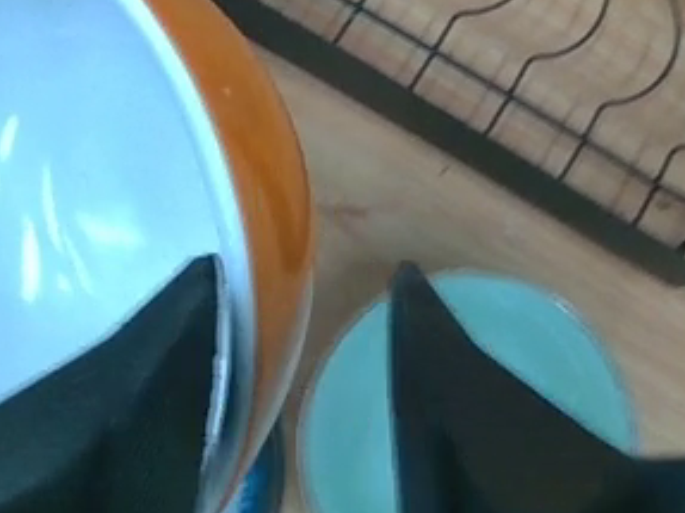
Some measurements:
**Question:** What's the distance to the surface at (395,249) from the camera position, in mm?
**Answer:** Its depth is about 425 millimeters.

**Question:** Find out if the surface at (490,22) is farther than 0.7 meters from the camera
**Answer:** no

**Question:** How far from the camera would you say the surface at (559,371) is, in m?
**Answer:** It's roughly 0.365 meters from the lens.

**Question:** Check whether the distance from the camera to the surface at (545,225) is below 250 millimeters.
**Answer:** no

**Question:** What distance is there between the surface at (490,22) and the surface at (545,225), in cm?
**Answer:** About 9.0 centimeters.

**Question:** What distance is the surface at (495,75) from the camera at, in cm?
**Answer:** 43.5 centimeters, roughly.

